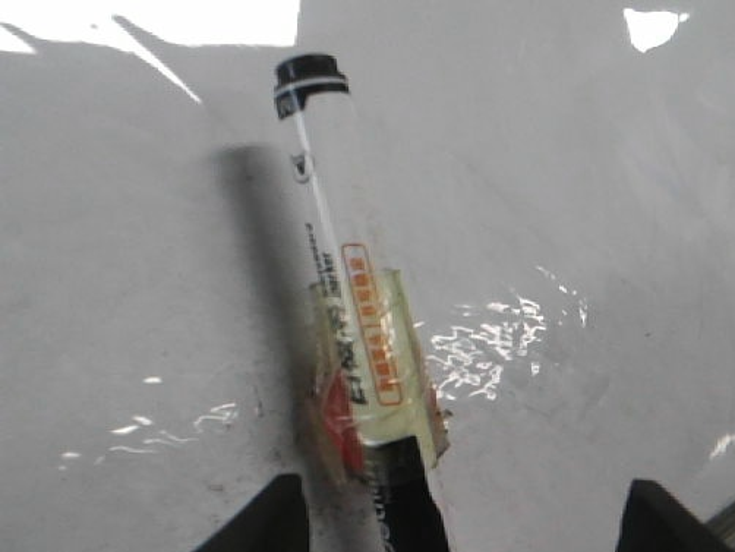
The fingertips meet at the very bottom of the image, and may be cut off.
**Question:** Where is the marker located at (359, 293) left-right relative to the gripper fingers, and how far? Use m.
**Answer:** 0.021 m to the left

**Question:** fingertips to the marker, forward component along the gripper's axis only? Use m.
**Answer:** 0.038 m

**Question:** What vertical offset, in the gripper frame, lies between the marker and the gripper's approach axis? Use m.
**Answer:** 0.027 m up

